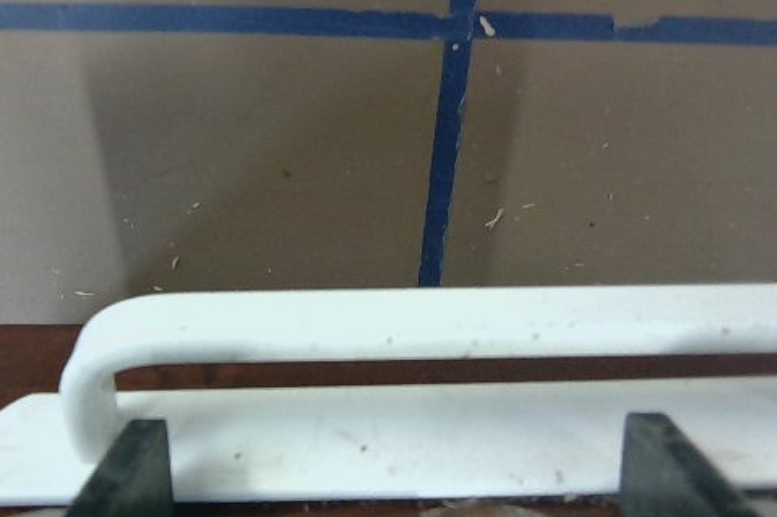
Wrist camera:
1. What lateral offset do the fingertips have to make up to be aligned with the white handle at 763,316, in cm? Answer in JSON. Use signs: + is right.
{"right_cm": 7.6}
